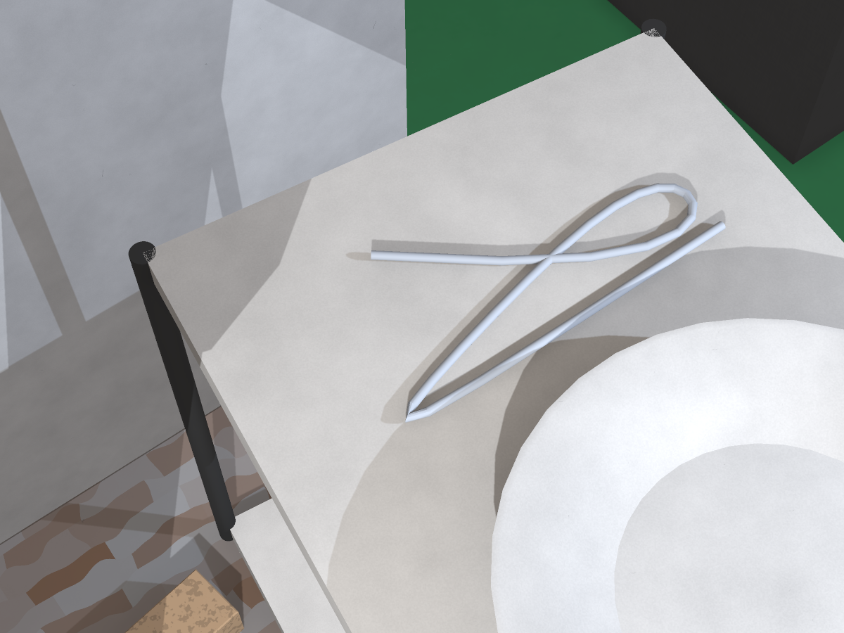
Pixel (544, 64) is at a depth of 228 centimeters.
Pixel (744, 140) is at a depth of 63 centimeters.
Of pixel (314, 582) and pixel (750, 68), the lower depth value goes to pixel (314, 582).
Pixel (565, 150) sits 63 centimeters from the camera.
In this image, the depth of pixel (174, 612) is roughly 80 centimeters.
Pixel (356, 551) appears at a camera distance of 53 centimeters.
